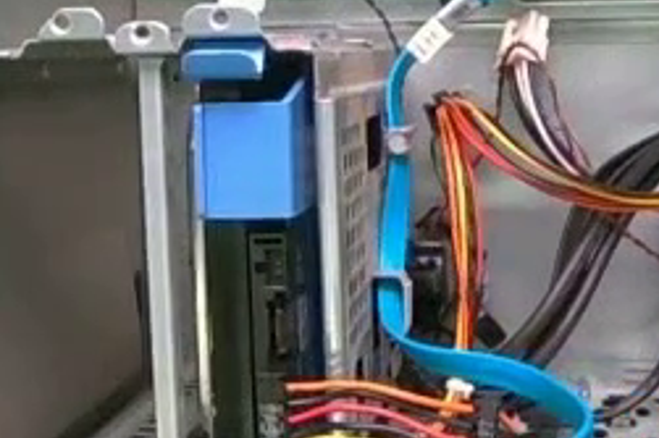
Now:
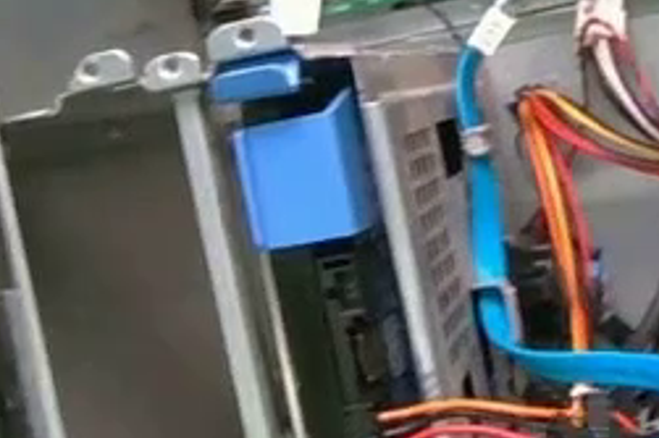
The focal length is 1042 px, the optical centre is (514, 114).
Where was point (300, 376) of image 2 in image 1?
[215, 339]
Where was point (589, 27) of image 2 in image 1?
[514, 48]
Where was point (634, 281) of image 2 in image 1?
[511, 286]
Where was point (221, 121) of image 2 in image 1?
[187, 95]
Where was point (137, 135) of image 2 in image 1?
[62, 75]
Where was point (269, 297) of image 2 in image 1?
[197, 262]
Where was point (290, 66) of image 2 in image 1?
[257, 53]
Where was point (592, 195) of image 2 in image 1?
[486, 201]
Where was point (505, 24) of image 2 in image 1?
[442, 36]
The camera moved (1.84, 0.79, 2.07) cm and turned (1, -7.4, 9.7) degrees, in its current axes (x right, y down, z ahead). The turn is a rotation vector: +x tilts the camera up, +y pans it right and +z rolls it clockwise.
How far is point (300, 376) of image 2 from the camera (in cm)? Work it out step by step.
Same point in image 1: (215, 339)
Lens distortion: small
Without the rotation = (215, 339) rotated by (-1, 7.4, -9.7) degrees = (397, 387)
Shift in x = 397 - 300 = 97 px
Pixels from centre = 397 - 514 = -117 px
Depth = (focal length * move right - pixels from centre * move ahead) / shift = (1042 * 1.84 - (-117) * 2.07) / 97 = (1917.28 - (-242.19)) / 97 = 2159.47 / 97 = 22.3 cm
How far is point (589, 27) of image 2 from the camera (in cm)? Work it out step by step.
Same point in image 1: (514, 48)
Lens distortion: small
Without the rotation = (514, 48) rotated by (-1, 7.4, -9.7) degrees = (639, 55)
Shift in x = 639 - 589 = 50 px
Pixels from centre = 639 - 514 = 125 px
Depth = (focal length * move right - pixels from centre * move ahead) / shift = (1042 * 1.84 - 125 * 2.07) / 50 = (1917.28 - 258.75) / 50 = 1658.53 / 50 = 33.2 cm
